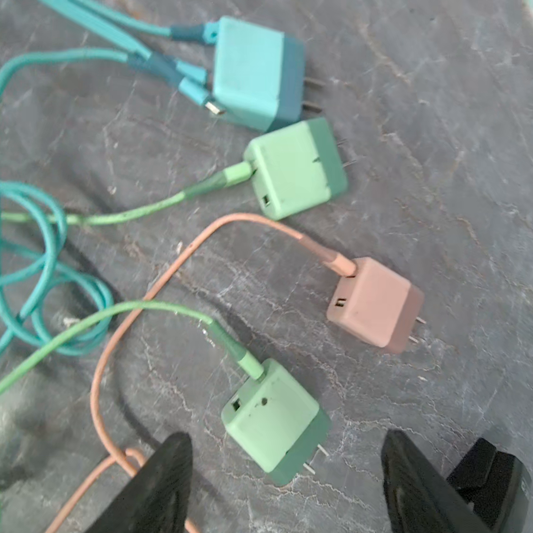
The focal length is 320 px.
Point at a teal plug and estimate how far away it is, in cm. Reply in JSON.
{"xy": [259, 60], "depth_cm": 16.3}
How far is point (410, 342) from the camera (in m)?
0.230
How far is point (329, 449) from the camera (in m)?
0.207
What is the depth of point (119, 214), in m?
0.149
